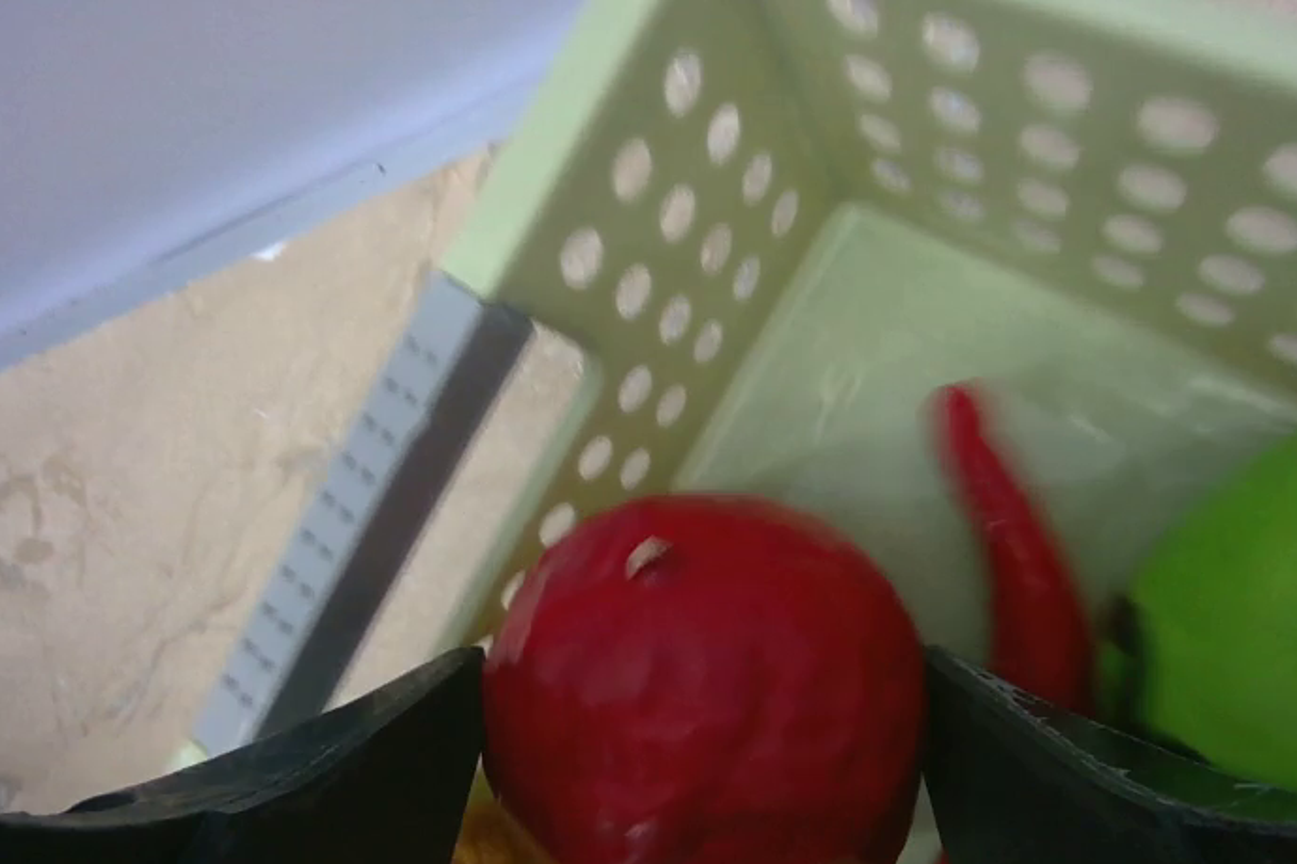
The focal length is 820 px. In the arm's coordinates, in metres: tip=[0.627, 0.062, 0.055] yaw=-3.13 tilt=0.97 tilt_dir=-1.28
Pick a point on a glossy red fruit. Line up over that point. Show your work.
Glossy red fruit: at (708, 695)
Where the gripper would land: (690, 663)
Error right in the image ≈ 0.019 m
Error up in the image ≈ -0.001 m
Image right, in the arm's axes = (cos(yaw), sin(yaw)) = (cos(-3.13), sin(-3.13)) = (-1.000, -0.012)
Image up, in the arm's axes = (-sin(yaw), cos(yaw)) = (0.012, -1.000)
Move = error right × image right + error up × image up = 0.019 × (-1.000, -0.012) + (-0.001) × (0.012, -1.000) = (-0.019, 0.001) m
Target = tip + move = (0.627, 0.062) + (-0.019, 0.001) = (0.608, 0.063) m
Length of the move = √((-0.019)² + 0.001²) = 0.019 m
Lined up already (within 0.02 m)? 0.019 < 0.02, so yes
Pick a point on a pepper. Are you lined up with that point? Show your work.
Pepper: at (1040, 657)
Where the gripper would land: (690, 663)
Error right in the image ≈ 0.059 m
Error up in the image ≈ 0.001 m
Image right, in the arm's axes = (cos(yaw), sin(yaw)) = (cos(-3.13), sin(-3.13)) = (-1.000, -0.012)
Image up, in the arm's axes = (-sin(yaw), cos(yaw)) = (0.012, -1.000)
Move = error right × image right + error up × image up = 0.059 × (-1.000, -0.012) + 0.001 × (0.012, -1.000) = (-0.059, -0.002) m
Target = tip + move = (0.627, 0.062) + (-0.059, -0.002) = (0.568, 0.060) m
Length of the move = √((-0.059)² + (-0.002)²) = 0.059 m
Lined up (within 0.02 m)? 0.059 ≥ 0.02, so no
